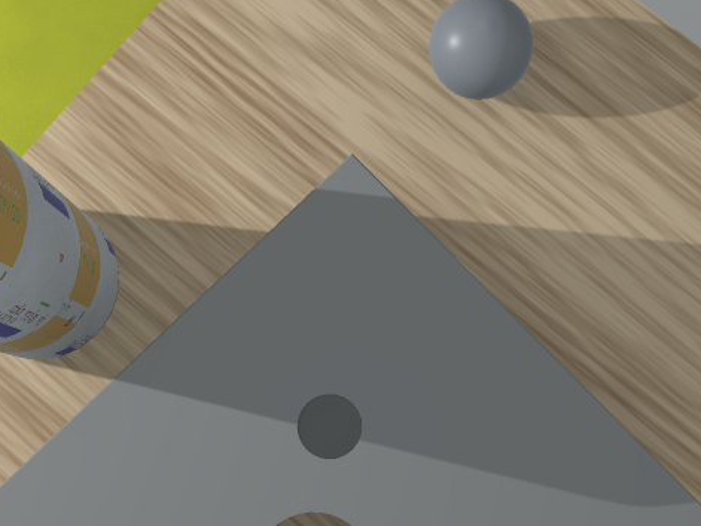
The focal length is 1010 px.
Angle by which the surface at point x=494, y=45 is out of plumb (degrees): 68
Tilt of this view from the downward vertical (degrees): 10
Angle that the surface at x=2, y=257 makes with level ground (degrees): 90
